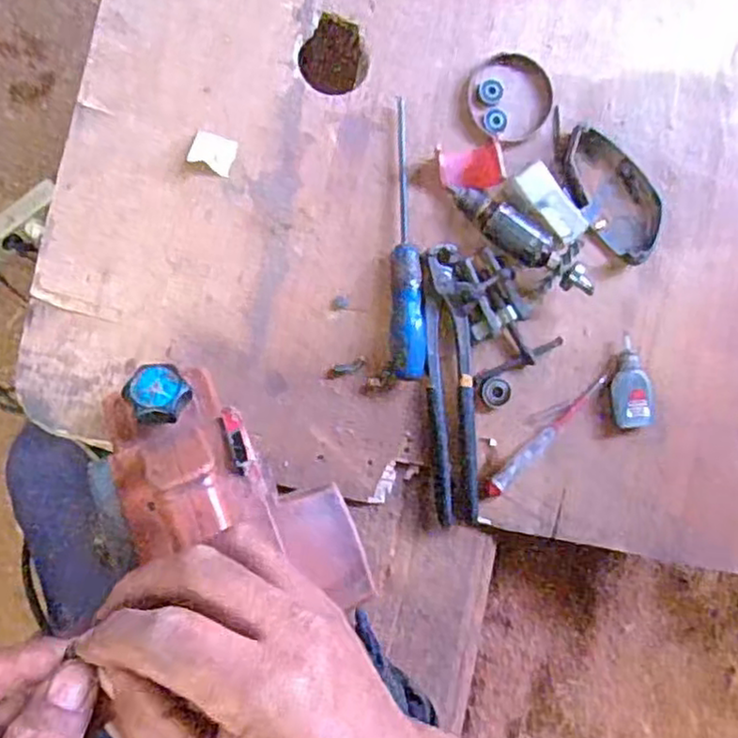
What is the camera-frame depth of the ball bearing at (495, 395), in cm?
57.3
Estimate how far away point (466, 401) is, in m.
0.55
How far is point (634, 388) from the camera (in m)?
0.58
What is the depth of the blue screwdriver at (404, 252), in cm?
55.9
